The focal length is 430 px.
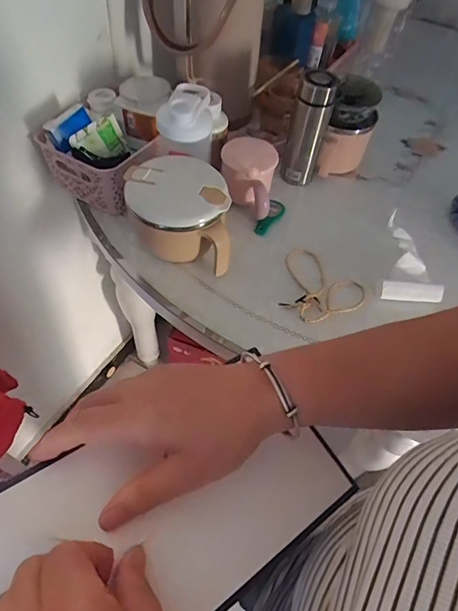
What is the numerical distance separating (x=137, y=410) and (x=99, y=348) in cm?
113.1

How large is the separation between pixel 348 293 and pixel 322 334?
0.325ft

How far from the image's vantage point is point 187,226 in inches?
25.36

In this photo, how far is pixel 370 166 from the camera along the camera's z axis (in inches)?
40.79

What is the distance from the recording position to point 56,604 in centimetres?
19.4

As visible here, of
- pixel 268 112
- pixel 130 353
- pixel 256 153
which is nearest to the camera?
pixel 256 153

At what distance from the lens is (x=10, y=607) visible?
21.6cm

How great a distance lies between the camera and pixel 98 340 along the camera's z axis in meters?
1.31

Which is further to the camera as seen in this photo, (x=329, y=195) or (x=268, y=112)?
(x=268, y=112)

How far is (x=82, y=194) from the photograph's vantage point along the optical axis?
795 millimetres

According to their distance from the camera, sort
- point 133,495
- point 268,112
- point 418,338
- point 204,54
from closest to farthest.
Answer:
point 133,495, point 418,338, point 204,54, point 268,112

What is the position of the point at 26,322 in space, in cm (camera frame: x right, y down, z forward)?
(-48.2, 4.1, 102.7)

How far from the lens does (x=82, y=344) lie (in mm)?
1245

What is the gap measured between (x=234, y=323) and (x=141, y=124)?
427 millimetres

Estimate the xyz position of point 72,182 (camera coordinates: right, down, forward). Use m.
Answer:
(-0.287, -0.224, 0.790)

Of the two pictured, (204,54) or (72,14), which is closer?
(72,14)

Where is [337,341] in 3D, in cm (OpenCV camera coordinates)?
(8.4, 2.8, 33.5)

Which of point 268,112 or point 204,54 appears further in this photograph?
point 268,112

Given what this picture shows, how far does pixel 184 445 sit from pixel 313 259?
0.56m

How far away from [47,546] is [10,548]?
21mm

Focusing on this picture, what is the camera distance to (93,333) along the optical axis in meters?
1.27

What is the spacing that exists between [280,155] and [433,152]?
751 mm

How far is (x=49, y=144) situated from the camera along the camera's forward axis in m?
0.75
